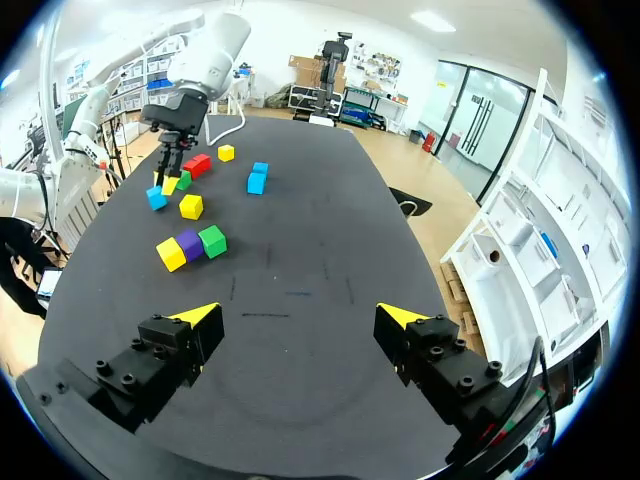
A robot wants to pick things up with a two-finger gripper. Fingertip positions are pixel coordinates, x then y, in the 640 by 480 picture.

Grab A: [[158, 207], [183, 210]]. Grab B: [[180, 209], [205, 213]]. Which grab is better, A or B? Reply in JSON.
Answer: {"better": "B", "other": "finger_hits_object"}

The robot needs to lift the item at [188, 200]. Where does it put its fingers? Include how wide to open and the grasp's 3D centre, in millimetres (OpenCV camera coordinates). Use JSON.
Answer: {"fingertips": [[178, 210], [206, 213]], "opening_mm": 56, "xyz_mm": [-197, -36, 329]}

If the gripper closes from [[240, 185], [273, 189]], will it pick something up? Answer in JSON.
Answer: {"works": true}

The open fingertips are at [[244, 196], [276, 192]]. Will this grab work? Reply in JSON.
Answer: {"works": false, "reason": "slips"}

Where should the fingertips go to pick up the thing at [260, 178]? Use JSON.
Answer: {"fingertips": [[244, 185], [269, 188]]}

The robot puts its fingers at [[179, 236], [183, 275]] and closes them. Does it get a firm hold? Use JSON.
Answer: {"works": true}

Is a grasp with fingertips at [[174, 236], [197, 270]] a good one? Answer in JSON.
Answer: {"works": true}

